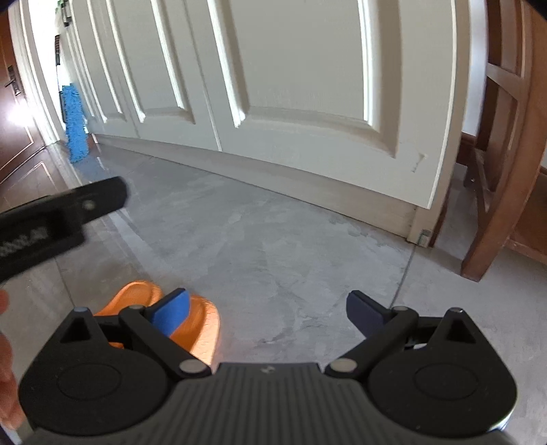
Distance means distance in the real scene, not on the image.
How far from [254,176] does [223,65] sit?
0.242 meters

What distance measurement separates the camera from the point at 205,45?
33.7cm

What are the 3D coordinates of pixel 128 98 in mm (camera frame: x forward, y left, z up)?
(594, 424, 399)

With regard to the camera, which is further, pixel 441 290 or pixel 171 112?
pixel 171 112

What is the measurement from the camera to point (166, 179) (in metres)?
0.649

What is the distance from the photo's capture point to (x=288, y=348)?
297 mm

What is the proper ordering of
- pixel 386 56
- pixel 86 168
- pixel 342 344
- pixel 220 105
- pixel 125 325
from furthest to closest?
1. pixel 86 168
2. pixel 220 105
3. pixel 342 344
4. pixel 386 56
5. pixel 125 325

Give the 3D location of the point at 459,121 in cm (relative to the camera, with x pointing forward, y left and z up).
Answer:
(21.7, -21.9, 13.0)

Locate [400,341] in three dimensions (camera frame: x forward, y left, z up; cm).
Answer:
(7.2, -4.3, -3.6)

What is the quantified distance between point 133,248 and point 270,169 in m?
0.321

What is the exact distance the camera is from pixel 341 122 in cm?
31.1

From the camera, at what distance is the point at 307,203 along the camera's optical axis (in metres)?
0.488

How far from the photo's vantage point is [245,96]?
14.85 inches

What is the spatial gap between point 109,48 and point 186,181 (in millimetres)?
504

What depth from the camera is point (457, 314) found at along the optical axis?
0.074 metres

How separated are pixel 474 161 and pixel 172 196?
0.682m

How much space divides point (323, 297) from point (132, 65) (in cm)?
69.6

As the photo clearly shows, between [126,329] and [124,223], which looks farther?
[124,223]

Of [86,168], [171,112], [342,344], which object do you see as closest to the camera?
[342,344]

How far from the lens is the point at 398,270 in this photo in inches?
13.74

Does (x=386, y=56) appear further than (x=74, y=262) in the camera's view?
No

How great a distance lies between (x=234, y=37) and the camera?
0.303m

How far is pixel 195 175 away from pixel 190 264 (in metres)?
0.301
